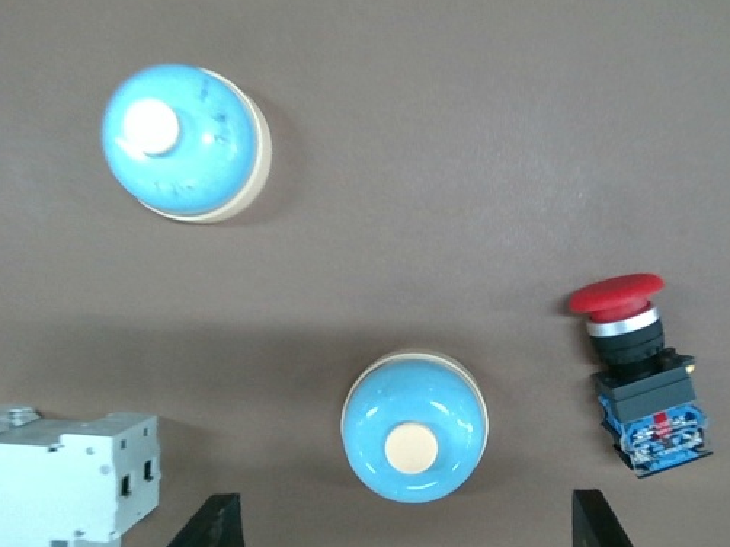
[request] A card covers exactly one half of the image, left or right. Which half must it be if the white circuit breaker is hidden?
[reply] left
[request] From the camera's view, is it untrue that the red-capped button at <617, 298> is not to the right of the white circuit breaker?
[reply] yes
[request] If I tell the robot to shift its gripper leftward in the camera frame, will that help it reach the red-capped button at <617, 298>?
[reply] no
